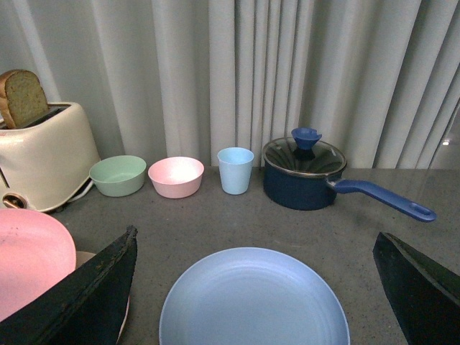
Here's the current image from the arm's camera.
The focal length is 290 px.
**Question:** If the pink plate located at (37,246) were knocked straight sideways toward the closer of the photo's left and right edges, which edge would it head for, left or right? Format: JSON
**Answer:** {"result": "left"}

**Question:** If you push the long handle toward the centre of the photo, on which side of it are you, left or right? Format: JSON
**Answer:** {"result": "right"}

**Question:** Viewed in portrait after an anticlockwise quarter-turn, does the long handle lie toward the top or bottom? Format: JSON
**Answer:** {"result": "top"}

